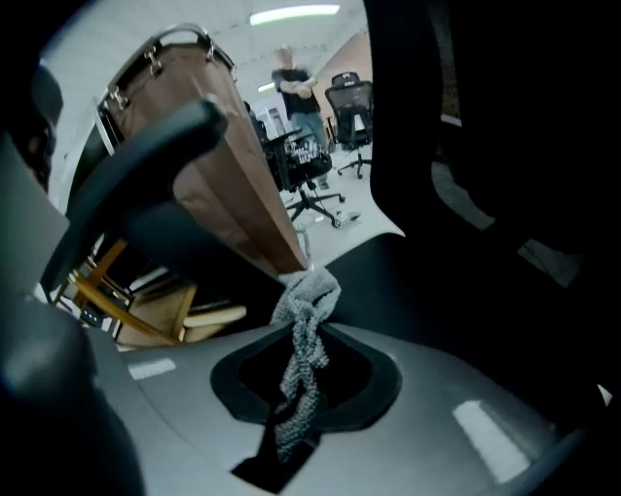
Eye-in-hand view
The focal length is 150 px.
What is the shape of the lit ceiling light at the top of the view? A long, narrow rectangle
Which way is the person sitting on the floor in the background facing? The person in the background is standing, not sitting on the floor.
The brown bag at pixel (x=229, y=164) — depth? Roughly is fine. Reply in plain English. The camera is 0.33 m from the brown bag at pixel (x=229, y=164).
Find the real distance, not the image one, between the brown bag at pixel (x=229, y=164) and the spot at (x=268, y=216). Roughly is fine. Reply in plain English. I get 0.19 m.
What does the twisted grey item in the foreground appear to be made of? Textured fabric
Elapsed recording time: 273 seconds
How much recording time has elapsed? The elapsed recording time is 273 seconds.
Which is at a greater distance from the camera, the spot at (x=289, y=256) or the spot at (x=362, y=189)? Reply in plain English. I think the spot at (x=362, y=189).
Is the spot at (x=323, y=243) more than 2 m from where the picture was taken? (Y/N) N
